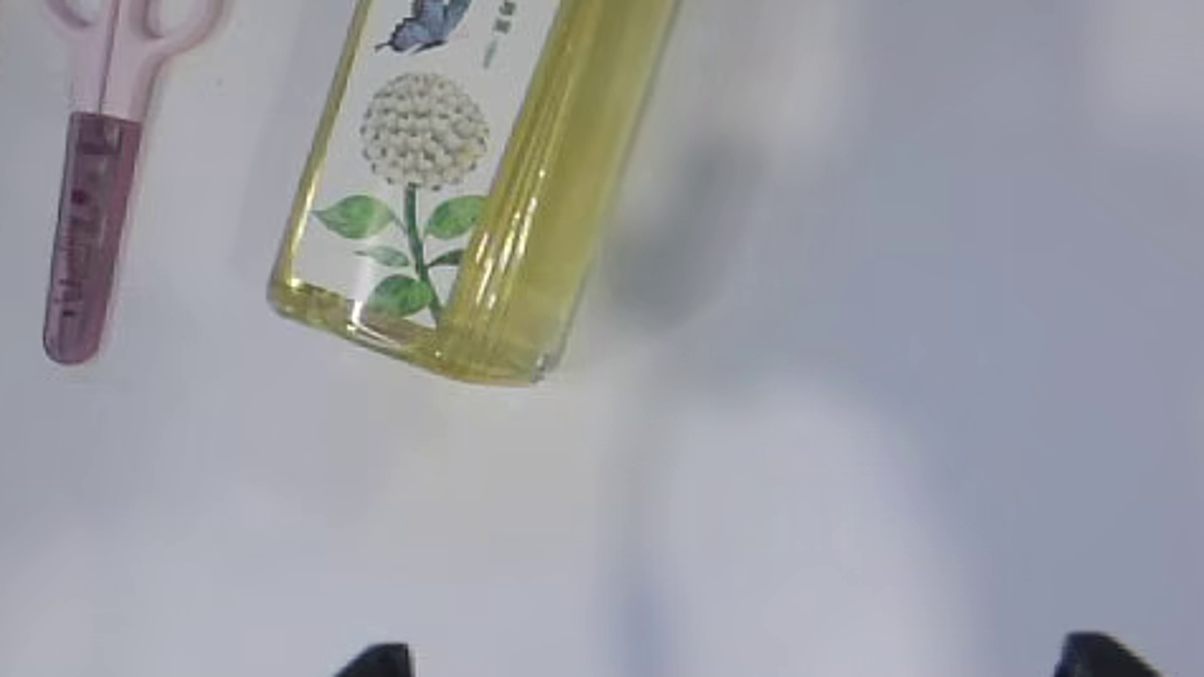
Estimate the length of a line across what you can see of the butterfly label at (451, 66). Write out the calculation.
True size ≈ 3.8 cm
Opposite edges: (366, 35), (523, 93)
Size in pixels = √((523 - 366)² + (93 - 35)²) = 167 px
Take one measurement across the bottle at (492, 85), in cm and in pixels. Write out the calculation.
True size ≈ 6.9 cm
Opposite edges: (350, 38), (628, 131)
Size in pixels = √((628 - 350)² + (131 - 38)²) = 293 px
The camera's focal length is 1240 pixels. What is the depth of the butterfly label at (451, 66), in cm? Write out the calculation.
Distance from the camera = focal length × true size / size in pixels = 1240 × 3.8 / 167 = 28.2 cm
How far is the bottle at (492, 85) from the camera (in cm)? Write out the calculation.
Distance from the camera = focal length × true size / size in pixels = 1240 × 6.9 / 293 = 29.2 cm
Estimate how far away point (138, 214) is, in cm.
34.8
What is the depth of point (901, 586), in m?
0.316
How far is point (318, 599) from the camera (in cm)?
34.1
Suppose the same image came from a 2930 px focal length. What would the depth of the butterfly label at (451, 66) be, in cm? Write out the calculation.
Distance from the camera = focal length × true size / size in pixels = 2930 × 3.8 / 167 = 66.7 cm
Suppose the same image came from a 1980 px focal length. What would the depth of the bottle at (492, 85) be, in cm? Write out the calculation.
Distance from the camera = focal length × true size / size in pixels = 1980 × 6.9 / 293 = 46.6 cm
